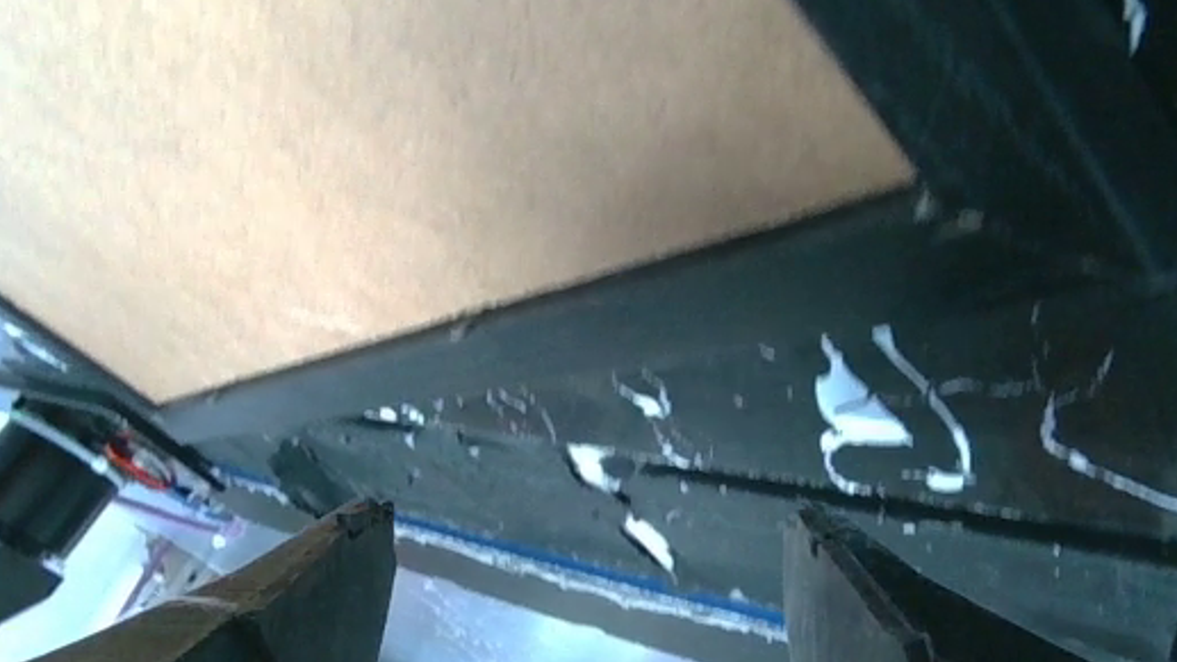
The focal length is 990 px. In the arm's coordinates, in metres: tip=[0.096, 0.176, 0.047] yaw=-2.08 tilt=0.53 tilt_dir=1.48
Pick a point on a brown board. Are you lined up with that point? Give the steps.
Brown board: at (285, 98)
Spot straight below the gripper: (683, 345)
Gap right in the picture ≈ -0.057 m
Gap up in the picture ≈ 0.039 m
Picture right, in the arm's axes = (cos(yaw), sin(yaw)) = (cos(-2.08), sin(-2.08)) = (-0.487, -0.873)
Picture up, in the arm's axes = (-sin(yaw), cos(yaw)) = (0.873, -0.487)
Move = gap right · picture right + gap up · picture up = -0.057 · (-0.487, -0.873) + 0.039 · (0.873, -0.487) = (0.062, 0.031) m
Goal = tip + move = (0.096, 0.176) + (0.062, 0.031) = (0.158, 0.207) m
Length of the move = √(0.062² + 0.031²) = 0.069 m
Lined up (within 0.02 m)? 0.069 ≥ 0.02, so no
